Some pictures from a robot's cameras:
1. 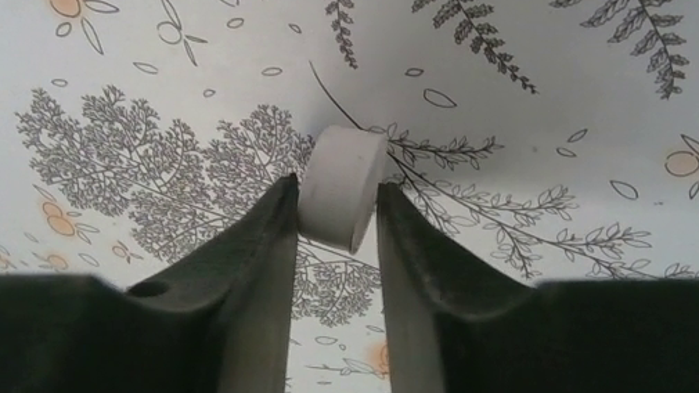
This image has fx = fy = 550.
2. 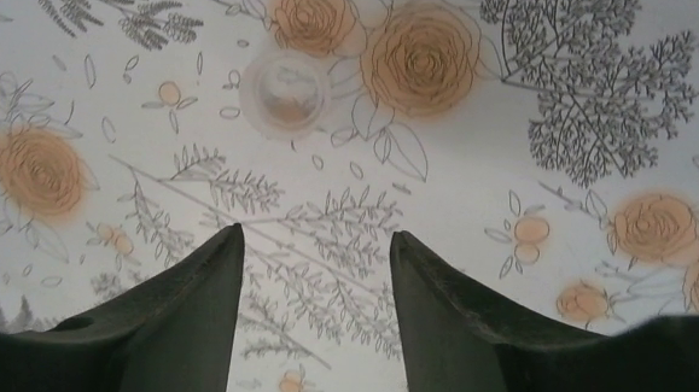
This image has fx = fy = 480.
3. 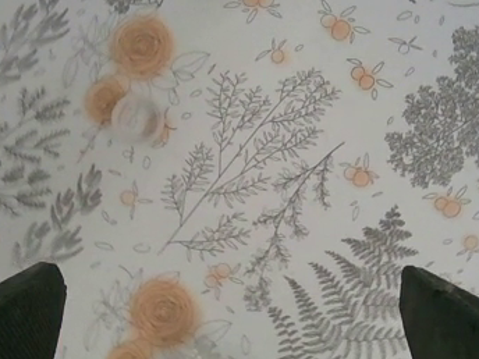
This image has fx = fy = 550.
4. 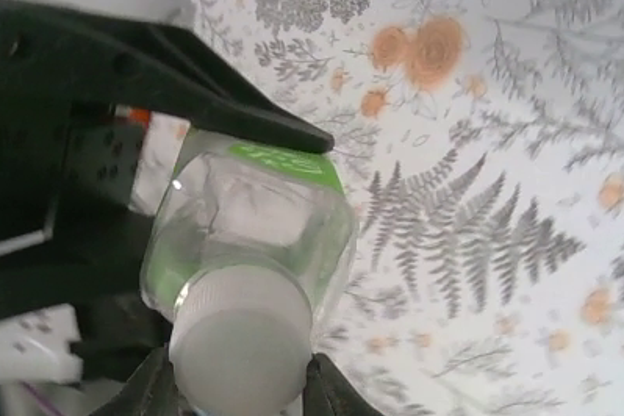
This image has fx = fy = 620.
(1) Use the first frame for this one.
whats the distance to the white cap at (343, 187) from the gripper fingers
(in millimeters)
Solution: 16 mm
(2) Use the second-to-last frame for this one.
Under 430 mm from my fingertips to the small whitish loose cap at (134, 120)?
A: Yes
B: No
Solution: A
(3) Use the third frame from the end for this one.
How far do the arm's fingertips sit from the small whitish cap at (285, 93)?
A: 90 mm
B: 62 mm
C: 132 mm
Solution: B
